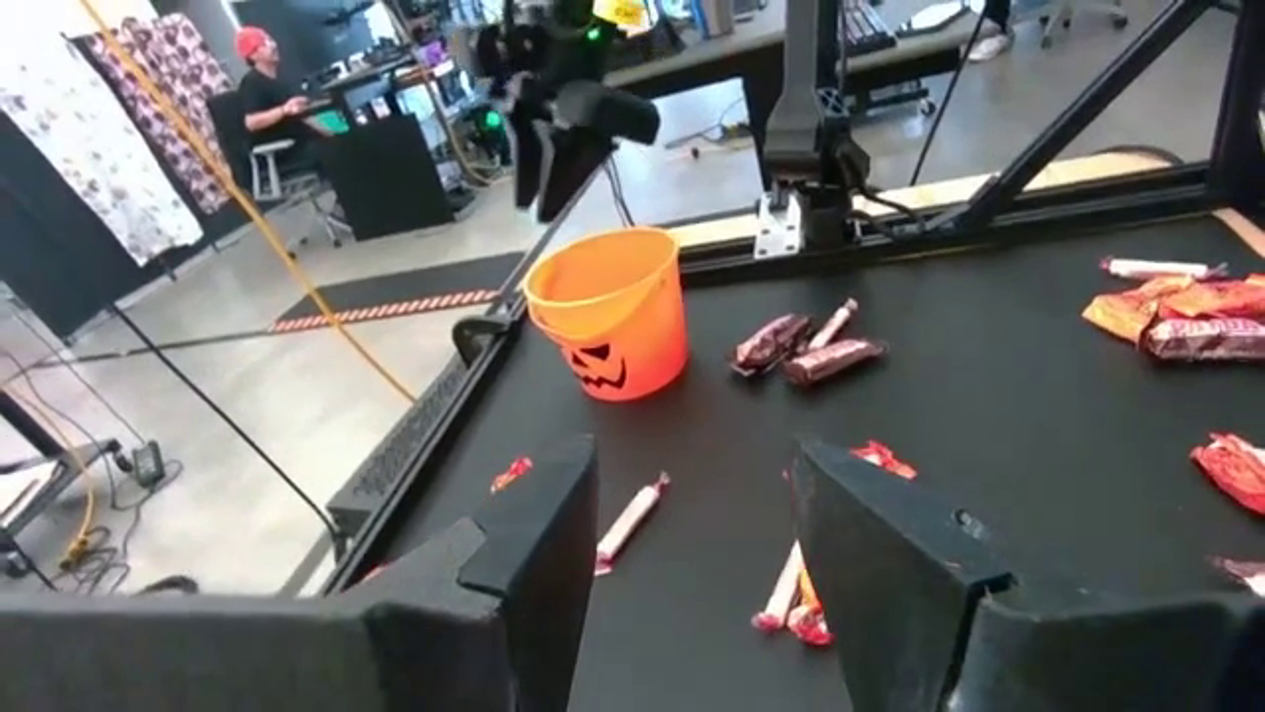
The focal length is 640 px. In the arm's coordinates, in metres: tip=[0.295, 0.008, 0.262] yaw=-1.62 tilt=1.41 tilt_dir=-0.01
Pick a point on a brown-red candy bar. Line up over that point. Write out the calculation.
Brown-red candy bar: at (823, 362)
Where the gripper would land: below the image
Error right in the image ~ 0.087 m
Error up in the image ~ 0.378 m
Image right, in the arm's axes = (cos(yaw), sin(yaw)) = (cos(-1.62), sin(-1.62)) = (-0.049, -0.999)
Image up, in the arm's axes = (-sin(yaw), cos(yaw)) = (0.999, -0.049)
Move = error right * image right + error up * image up = 0.087 * (-0.049, -0.999) + 0.378 * (0.999, -0.049) = (0.373, -0.105) m
Goal = tip + move = (0.295, 0.008) + (0.373, -0.105) = (0.668, -0.097) m
Length of the move = sqrt(0.373**2 + (-0.105)**2) = 0.387 m
Lined up to begin with (within 0.02 m)? 0.387 >= 0.02, so no
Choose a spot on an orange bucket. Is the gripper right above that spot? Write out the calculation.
Orange bucket: at (639, 333)
Where the gripper would land: below the image
Error right in the image ~ -0.058 m
Error up in the image ~ 0.409 m
Image right, in the arm's axes = (cos(yaw), sin(yaw)) = (cos(-1.62), sin(-1.62)) = (-0.049, -0.999)
Image up, in the arm's axes = (-sin(yaw), cos(yaw)) = (0.999, -0.049)
Move = error right * image right + error up * image up = -0.058 * (-0.049, -0.999) + 0.409 * (0.999, -0.049) = (0.411, 0.038) m
Goal = tip + move = (0.295, 0.008) + (0.411, 0.038) = (0.706, 0.046) m
Length of the move = sqrt(0.411**2 + 0.038**2) = 0.413 m
Lined up (within 0.02 m)? 0.413 >= 0.02, so no
